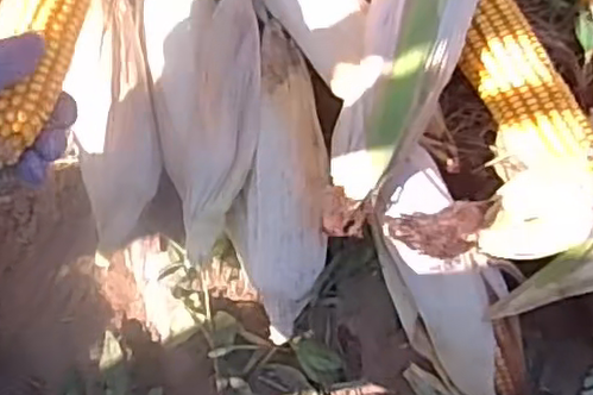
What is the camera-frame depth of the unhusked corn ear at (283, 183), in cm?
56.5
